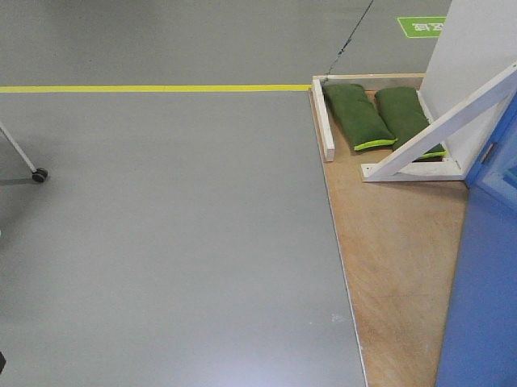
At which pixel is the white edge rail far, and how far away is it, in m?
(413, 80), 2.051 m
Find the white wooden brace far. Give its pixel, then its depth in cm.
(404, 169), 166.6 cm
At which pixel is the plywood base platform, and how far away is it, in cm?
(399, 243), 149.2 cm
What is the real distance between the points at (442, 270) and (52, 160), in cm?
168.8
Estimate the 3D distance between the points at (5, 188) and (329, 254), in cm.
138.7
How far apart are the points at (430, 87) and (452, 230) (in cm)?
75.4
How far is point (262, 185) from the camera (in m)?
1.71
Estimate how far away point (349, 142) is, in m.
1.79
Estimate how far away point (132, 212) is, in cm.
161.2
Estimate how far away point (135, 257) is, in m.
1.48
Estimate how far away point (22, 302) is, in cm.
134.2
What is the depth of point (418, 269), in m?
1.42
